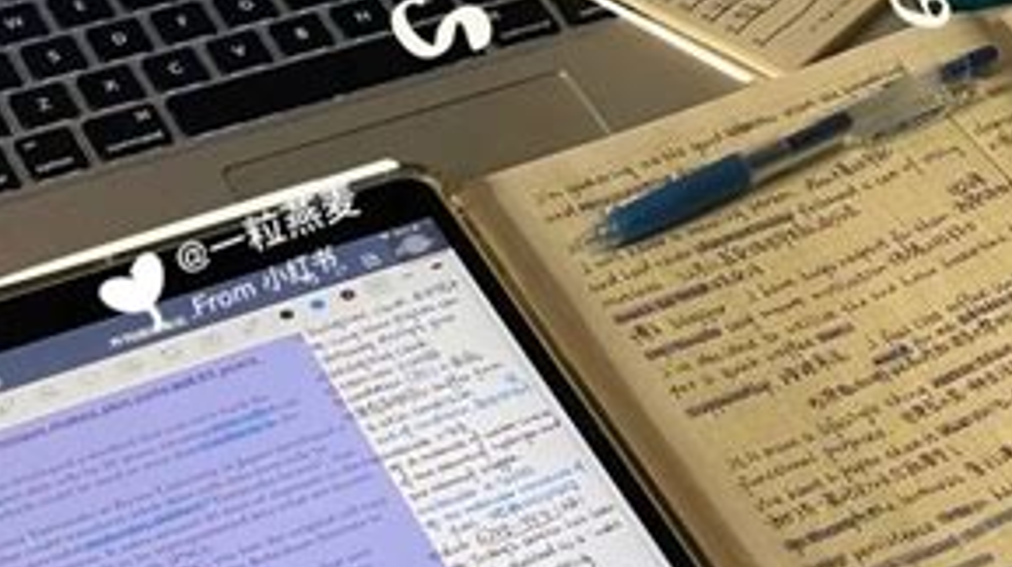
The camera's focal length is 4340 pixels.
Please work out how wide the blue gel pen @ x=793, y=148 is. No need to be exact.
1 cm.
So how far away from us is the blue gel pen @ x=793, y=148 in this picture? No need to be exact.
120 cm.
